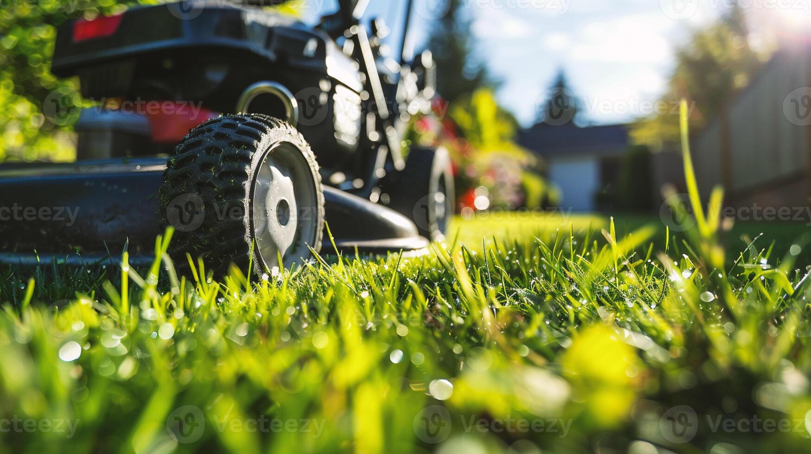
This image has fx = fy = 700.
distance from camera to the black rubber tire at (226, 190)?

0.725 m

